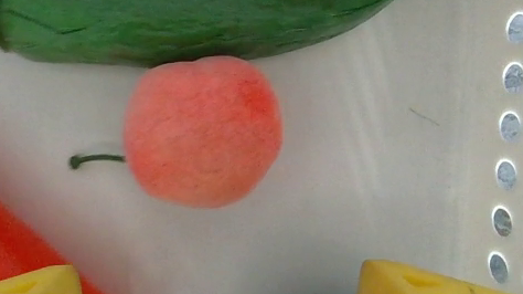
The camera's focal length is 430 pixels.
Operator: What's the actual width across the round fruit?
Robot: roughly 4.2 centimetres
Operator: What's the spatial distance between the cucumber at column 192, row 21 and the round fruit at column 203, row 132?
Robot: roughly 3.6 centimetres
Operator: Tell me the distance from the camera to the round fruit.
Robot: roughly 10.6 centimetres
